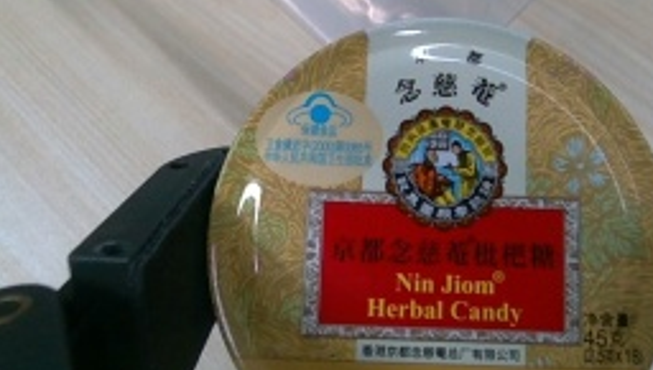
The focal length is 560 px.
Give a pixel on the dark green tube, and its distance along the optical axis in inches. No dark green tube in view
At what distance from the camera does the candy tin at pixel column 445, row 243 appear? About 2.8 in
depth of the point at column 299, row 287 About 2.8 in
